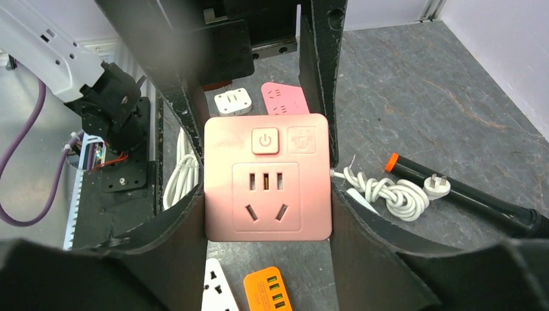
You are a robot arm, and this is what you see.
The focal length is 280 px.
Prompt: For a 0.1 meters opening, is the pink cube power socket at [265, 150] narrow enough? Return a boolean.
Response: True

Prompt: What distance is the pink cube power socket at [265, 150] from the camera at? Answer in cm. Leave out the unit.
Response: 12.8

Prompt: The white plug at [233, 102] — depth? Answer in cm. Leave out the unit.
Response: 53.3

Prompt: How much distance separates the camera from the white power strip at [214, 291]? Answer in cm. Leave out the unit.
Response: 10.0

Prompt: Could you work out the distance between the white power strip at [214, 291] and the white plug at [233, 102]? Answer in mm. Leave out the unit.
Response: 463

